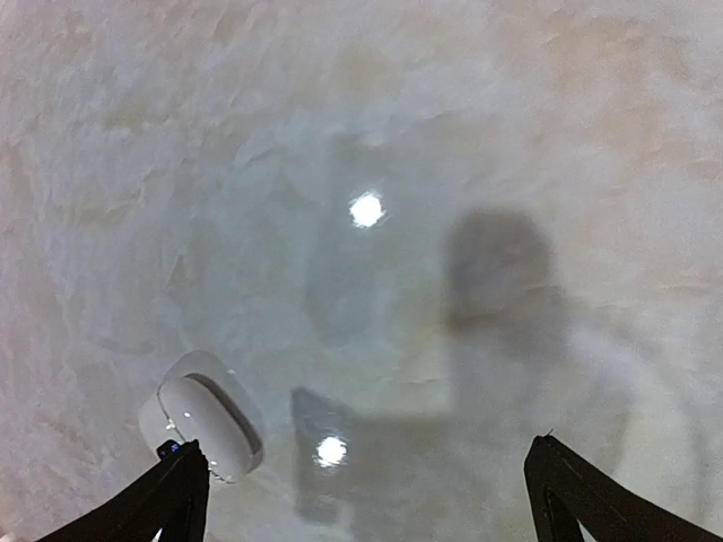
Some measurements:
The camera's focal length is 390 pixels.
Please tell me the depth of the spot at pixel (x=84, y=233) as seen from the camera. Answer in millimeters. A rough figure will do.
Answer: 166 millimetres
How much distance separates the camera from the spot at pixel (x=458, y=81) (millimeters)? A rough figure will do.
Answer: 132 millimetres
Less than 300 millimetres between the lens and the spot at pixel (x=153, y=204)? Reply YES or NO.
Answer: YES
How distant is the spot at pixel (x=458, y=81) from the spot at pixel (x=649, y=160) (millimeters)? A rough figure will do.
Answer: 84 millimetres
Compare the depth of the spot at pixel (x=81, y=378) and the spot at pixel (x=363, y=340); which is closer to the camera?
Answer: the spot at pixel (x=363, y=340)
